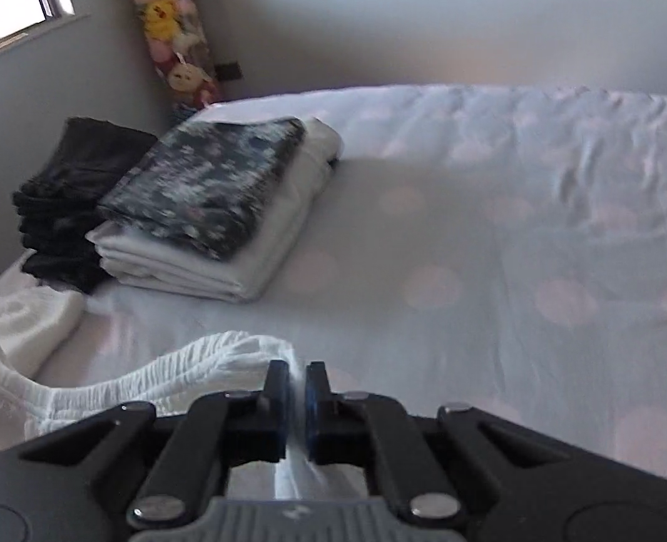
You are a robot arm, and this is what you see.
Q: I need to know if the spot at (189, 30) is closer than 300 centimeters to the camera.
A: yes
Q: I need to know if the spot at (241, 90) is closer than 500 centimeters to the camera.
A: yes
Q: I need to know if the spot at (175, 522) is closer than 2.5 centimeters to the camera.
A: no
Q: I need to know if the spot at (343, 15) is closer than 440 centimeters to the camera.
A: yes
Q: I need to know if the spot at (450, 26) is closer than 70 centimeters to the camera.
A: no
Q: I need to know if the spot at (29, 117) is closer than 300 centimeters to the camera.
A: yes
